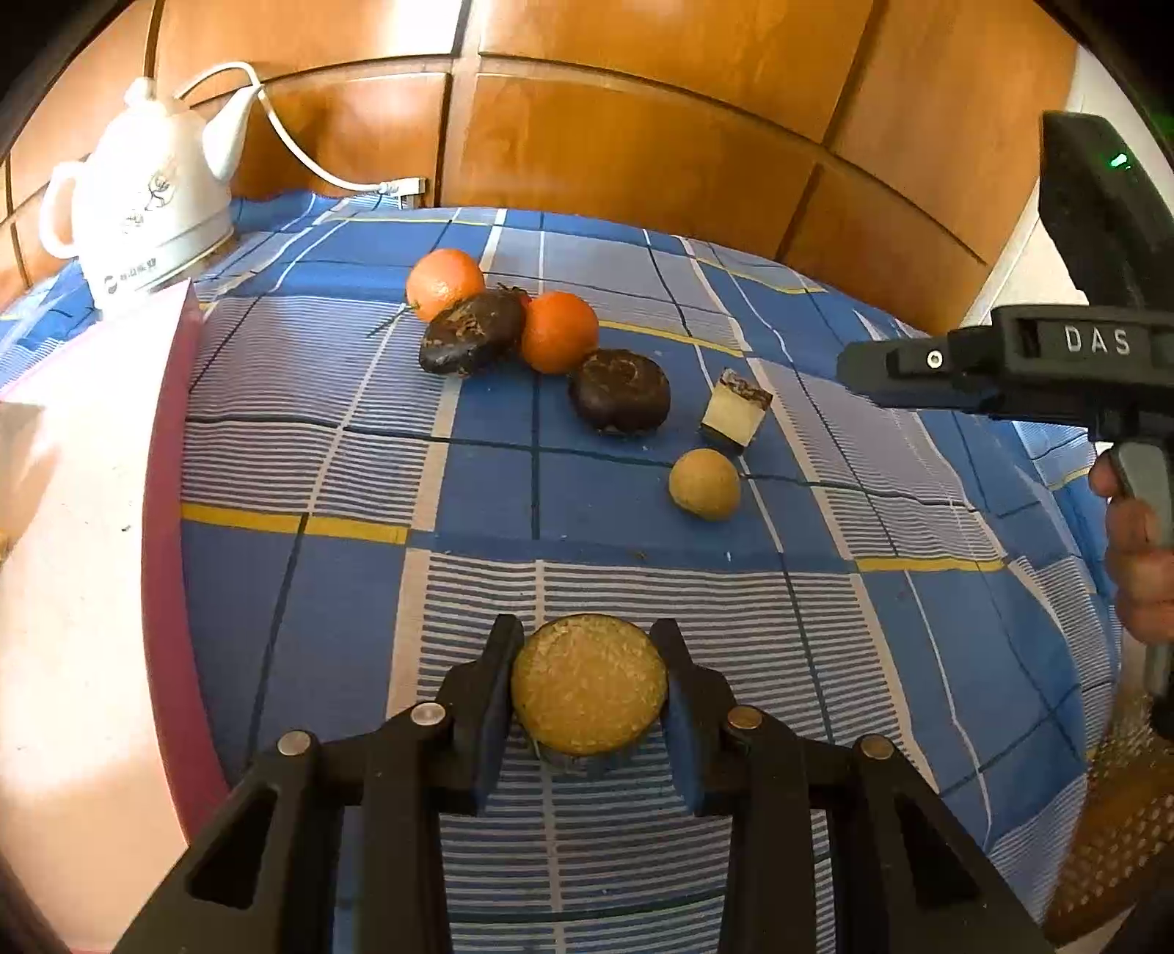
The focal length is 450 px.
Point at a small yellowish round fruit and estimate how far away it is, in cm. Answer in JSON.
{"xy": [703, 481], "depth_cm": 15.6}
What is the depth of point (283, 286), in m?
0.21
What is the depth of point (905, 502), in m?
0.21
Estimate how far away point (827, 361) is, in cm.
29.4
